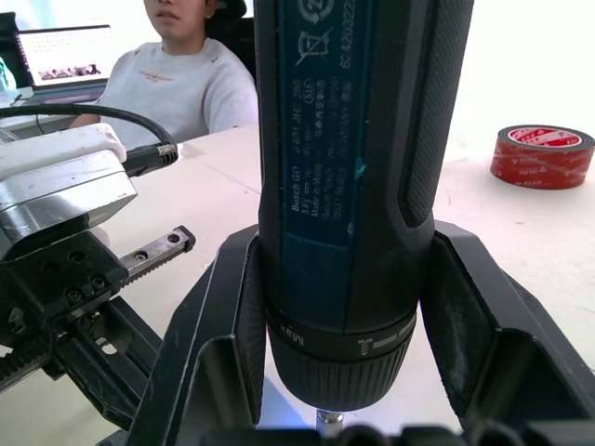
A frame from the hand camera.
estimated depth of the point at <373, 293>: 2.8 inches
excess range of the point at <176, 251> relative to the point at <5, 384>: 2.1 inches
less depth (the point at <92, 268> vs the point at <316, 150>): the point at <316, 150>
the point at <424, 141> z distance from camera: 2.4 inches
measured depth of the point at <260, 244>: 3.2 inches
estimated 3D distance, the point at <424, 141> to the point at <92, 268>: 5.1 inches
